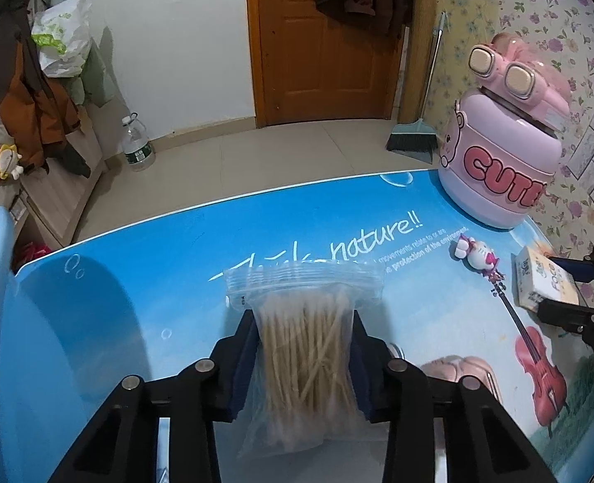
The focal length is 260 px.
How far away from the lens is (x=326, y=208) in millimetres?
183

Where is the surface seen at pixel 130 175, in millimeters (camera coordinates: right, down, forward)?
(-928, -379, 1165)

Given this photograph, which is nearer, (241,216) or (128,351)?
(128,351)

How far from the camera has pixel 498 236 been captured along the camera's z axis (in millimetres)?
166

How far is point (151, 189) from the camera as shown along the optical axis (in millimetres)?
1071

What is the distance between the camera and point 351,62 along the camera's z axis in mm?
1157

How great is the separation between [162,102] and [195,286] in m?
1.397

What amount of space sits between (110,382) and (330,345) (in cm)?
12.5

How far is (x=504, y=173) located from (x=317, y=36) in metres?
1.353

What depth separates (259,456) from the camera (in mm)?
82

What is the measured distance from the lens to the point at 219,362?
7.7cm

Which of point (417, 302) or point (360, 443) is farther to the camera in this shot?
point (417, 302)

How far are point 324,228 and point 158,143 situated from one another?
4.803 ft

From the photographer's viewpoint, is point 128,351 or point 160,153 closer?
point 128,351

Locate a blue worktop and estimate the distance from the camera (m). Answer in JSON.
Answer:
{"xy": [145, 269], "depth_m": 0.149}

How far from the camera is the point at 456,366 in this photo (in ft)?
0.286

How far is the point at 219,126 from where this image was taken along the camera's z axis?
130.1 cm

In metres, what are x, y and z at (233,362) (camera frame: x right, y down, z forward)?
(-0.022, 0.041, 0.077)
